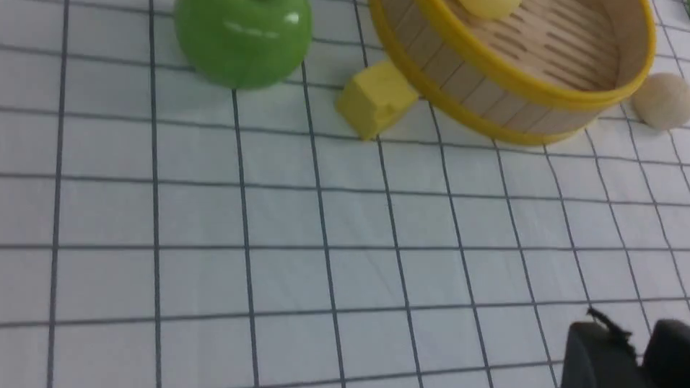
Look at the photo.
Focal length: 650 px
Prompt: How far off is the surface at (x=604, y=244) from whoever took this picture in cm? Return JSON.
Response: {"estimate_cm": 47.3}

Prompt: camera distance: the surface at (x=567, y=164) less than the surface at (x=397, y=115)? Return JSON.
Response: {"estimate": false}

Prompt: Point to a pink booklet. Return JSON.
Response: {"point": null}

